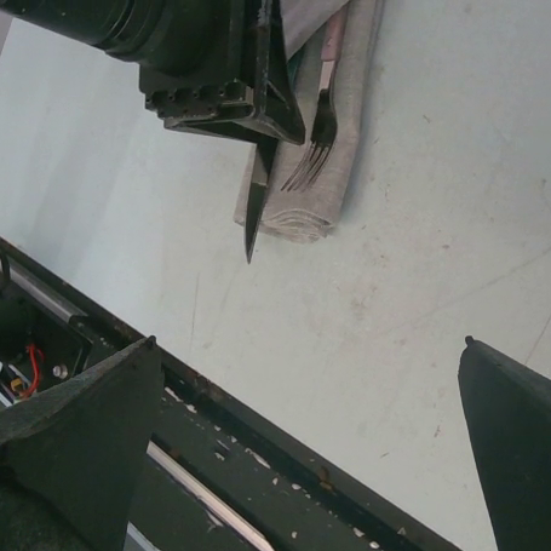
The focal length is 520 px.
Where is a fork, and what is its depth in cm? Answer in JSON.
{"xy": [326, 124], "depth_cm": 36.9}
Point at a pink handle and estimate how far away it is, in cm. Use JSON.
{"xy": [337, 23], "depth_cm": 36.7}
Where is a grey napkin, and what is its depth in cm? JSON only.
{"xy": [300, 212], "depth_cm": 36.0}
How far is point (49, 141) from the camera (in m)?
0.560
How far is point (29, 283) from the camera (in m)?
0.543
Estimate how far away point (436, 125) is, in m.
0.351
